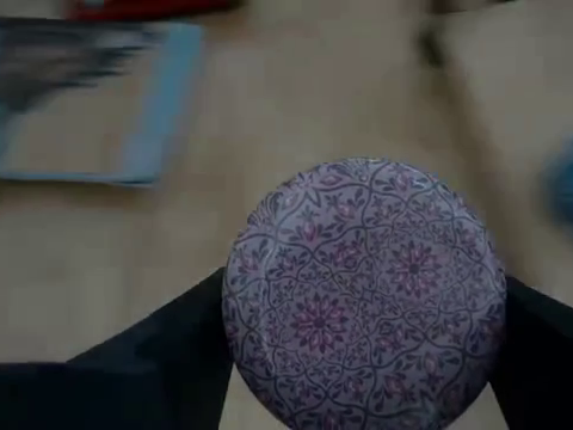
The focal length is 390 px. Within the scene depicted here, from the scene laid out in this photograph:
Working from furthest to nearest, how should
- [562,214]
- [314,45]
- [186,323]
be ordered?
[314,45] → [562,214] → [186,323]

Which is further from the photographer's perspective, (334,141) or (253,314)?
(334,141)

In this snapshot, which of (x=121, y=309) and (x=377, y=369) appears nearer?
(x=377, y=369)

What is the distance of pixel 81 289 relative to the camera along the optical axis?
11.91 inches

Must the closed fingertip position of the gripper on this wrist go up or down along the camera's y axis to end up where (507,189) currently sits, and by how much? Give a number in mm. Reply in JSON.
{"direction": "up", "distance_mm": 35}

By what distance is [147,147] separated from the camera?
301 mm

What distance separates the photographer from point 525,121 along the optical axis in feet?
0.80

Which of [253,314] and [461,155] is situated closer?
[253,314]

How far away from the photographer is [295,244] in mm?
86

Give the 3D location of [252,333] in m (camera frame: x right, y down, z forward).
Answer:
(-0.007, 0.025, 0.083)

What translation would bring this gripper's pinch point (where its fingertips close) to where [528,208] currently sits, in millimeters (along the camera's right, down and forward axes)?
(127, -23, 116)

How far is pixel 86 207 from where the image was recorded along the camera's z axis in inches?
12.91

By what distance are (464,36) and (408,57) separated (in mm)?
62

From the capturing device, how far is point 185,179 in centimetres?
32.2

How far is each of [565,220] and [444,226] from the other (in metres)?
0.18

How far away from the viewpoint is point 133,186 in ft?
1.08

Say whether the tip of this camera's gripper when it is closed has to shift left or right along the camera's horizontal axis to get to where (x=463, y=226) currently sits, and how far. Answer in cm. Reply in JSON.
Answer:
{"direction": "right", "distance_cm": 2.0}

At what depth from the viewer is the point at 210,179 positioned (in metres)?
0.32

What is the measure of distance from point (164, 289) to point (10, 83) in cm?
22.9

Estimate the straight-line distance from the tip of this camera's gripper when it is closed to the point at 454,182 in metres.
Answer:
0.21

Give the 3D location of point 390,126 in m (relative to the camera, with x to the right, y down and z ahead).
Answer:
(0.085, -0.072, 0.310)

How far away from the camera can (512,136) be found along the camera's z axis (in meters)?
0.24

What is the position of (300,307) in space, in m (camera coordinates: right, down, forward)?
(0.003, 0.020, 0.082)

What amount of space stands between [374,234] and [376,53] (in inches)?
11.80

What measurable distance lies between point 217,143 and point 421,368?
28.0 centimetres

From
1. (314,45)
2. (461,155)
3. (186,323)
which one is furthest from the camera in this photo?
(314,45)

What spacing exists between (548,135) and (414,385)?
9.09 inches
